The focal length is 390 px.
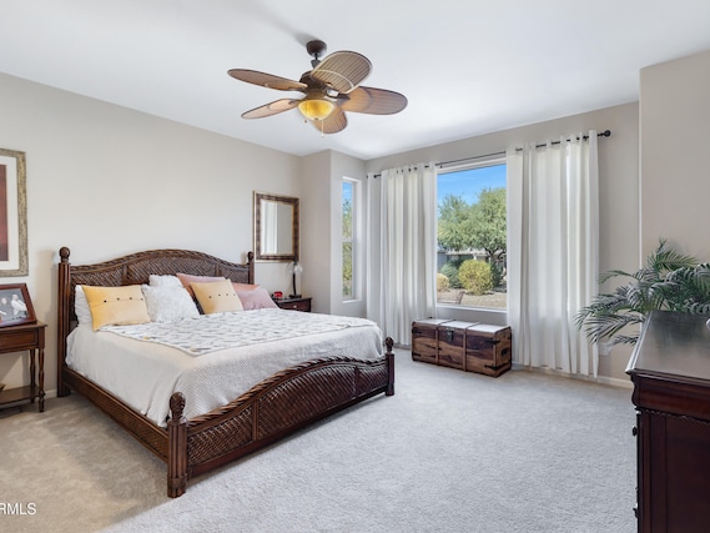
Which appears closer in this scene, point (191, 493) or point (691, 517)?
point (691, 517)

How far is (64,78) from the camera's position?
320 centimetres

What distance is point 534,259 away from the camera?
4.28 meters

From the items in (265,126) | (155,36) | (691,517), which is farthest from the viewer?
(265,126)

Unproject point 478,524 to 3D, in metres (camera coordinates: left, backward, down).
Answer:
(-0.58, -1.83, 1.21)

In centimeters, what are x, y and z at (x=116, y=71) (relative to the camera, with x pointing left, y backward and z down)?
(191, -308, -156)

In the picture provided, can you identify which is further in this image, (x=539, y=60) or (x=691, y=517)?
(x=539, y=60)

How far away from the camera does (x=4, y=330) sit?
2.84 metres

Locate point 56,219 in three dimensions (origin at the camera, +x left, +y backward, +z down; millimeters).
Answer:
(2663, -3418, -423)

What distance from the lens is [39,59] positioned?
2894 mm

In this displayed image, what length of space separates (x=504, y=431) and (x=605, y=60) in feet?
9.39

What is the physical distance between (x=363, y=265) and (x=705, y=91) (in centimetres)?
397

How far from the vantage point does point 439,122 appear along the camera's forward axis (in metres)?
4.28

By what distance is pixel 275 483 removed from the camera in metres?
2.14

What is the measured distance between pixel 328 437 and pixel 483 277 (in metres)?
3.05

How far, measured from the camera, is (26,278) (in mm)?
3268

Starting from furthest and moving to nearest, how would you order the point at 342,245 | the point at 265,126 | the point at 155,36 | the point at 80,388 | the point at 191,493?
1. the point at 342,245
2. the point at 265,126
3. the point at 80,388
4. the point at 155,36
5. the point at 191,493

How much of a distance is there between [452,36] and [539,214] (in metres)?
2.30

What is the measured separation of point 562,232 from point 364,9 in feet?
9.75

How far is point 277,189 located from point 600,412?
14.2 ft

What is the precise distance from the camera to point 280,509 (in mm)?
1914

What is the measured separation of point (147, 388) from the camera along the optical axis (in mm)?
2265

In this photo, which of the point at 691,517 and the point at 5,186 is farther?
the point at 5,186
